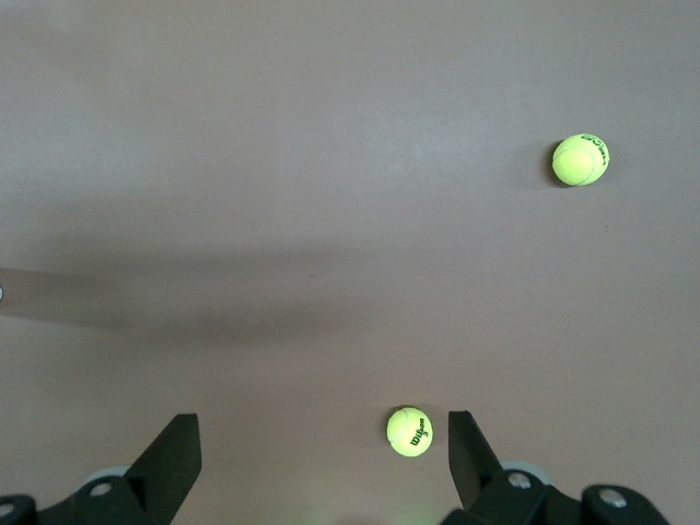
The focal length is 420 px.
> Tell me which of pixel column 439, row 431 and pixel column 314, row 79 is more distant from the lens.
pixel column 439, row 431
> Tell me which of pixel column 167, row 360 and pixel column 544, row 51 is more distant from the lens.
pixel column 167, row 360
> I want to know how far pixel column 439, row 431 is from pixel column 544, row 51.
57.8 centimeters
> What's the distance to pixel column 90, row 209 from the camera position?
62.3 centimeters
